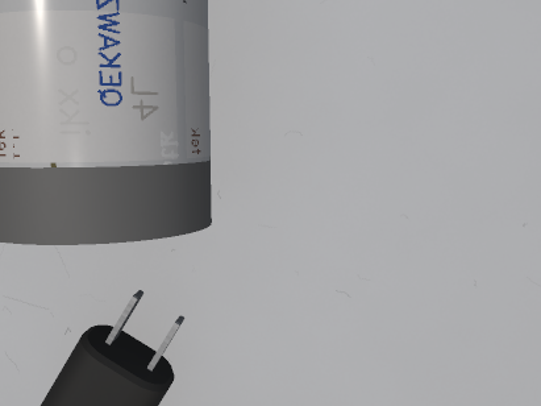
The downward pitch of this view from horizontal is 82 deg.
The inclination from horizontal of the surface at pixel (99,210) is 18 deg.
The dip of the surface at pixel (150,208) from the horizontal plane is 41 deg.
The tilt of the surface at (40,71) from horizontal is 2 deg.
